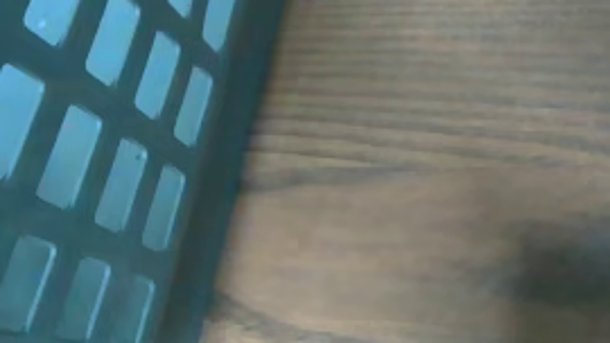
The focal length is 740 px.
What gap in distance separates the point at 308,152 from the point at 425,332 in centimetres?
8.3

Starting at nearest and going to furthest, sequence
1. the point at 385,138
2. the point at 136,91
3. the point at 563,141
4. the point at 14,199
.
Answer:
the point at 14,199
the point at 136,91
the point at 563,141
the point at 385,138

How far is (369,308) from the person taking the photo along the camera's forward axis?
24.8cm

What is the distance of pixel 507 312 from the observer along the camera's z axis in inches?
8.92

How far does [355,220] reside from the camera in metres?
0.262

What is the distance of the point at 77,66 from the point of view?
0.196 meters

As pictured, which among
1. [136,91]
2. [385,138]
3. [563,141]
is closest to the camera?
[136,91]

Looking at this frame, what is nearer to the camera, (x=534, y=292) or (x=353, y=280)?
(x=534, y=292)

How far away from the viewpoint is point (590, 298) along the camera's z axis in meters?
0.216

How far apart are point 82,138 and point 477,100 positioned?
0.131 meters

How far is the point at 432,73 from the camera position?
0.883ft

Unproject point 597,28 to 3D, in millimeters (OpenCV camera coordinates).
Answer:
(103, -51, 245)

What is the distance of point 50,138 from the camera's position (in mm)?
188

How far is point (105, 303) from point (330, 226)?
0.083 meters

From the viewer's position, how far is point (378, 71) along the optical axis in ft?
0.920

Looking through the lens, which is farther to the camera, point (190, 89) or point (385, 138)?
point (385, 138)

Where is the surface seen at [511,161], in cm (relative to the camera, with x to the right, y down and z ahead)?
(7.1, -0.3, 24.3)

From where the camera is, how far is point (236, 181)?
0.289 metres

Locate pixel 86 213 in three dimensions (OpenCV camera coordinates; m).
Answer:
(-0.054, 0.011, 0.203)

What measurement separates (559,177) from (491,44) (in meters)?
0.059

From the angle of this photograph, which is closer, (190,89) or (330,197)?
(190,89)

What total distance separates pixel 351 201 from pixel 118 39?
9.8 cm

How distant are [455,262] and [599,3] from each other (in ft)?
0.351
